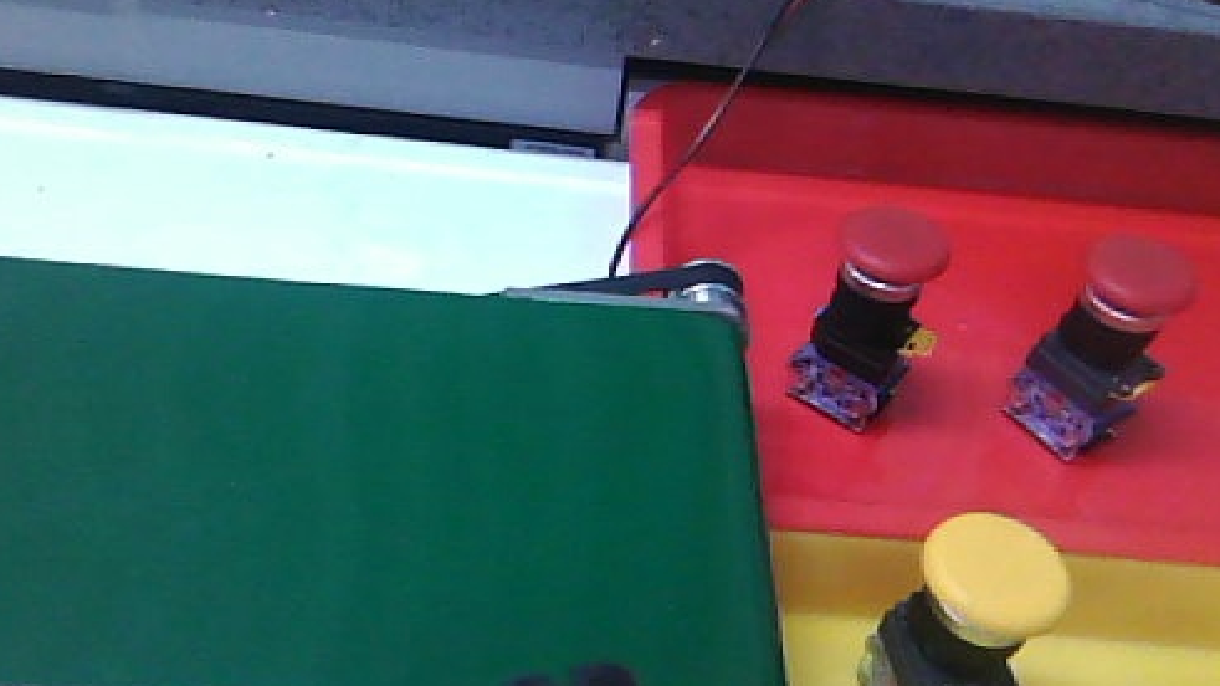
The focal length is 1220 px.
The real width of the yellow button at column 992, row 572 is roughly 37 millimeters.
